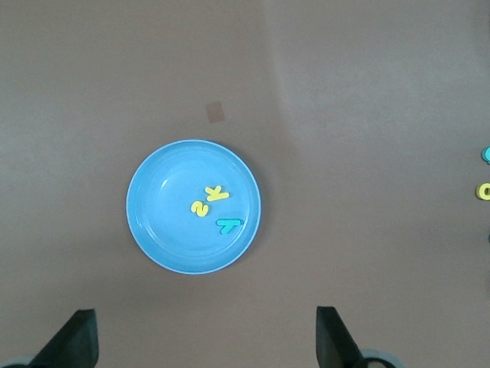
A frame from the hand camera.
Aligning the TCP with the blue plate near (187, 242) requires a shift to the left.
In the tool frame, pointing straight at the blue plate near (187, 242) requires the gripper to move down.
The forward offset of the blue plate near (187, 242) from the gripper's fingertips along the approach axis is 39 centimeters.
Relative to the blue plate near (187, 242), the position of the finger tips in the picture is lower.
